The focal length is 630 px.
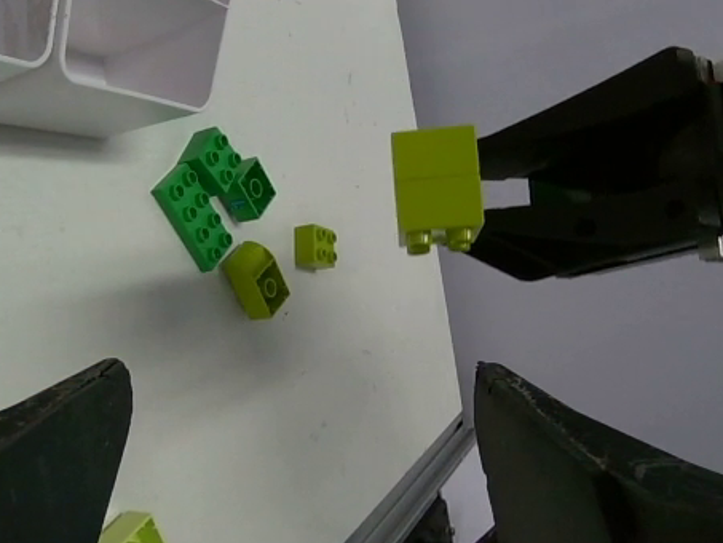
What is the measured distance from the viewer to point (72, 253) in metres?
0.320

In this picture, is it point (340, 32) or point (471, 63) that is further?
point (471, 63)

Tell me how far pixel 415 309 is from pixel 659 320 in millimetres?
297

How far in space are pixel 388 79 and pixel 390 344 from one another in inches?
11.86

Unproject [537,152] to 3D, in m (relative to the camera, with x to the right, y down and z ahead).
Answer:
(0.077, -0.052, 0.286)

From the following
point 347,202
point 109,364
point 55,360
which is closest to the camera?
point 109,364

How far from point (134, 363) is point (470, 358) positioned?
59.5 centimetres

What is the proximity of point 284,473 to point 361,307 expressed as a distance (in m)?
0.193

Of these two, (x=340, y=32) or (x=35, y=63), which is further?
(x=340, y=32)

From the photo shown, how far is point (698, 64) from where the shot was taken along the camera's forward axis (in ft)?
0.817

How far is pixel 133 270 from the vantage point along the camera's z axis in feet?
1.168

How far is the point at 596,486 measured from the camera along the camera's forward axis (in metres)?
0.082

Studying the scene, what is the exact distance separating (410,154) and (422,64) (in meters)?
0.636

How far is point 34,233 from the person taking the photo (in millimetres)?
301

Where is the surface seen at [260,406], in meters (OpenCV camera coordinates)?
(-0.073, 0.098, 0.447)

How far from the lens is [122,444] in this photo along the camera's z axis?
13.9 cm

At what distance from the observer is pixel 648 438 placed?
2.592 feet

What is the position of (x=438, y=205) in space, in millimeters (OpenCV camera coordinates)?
(28, -24, 236)

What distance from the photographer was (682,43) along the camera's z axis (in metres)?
0.712

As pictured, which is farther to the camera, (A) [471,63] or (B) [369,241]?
(A) [471,63]

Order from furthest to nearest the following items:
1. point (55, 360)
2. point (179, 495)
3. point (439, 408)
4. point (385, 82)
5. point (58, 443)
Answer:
point (439, 408) > point (385, 82) > point (179, 495) > point (55, 360) > point (58, 443)

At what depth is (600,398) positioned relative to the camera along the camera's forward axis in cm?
80.7

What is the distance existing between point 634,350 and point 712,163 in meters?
0.594
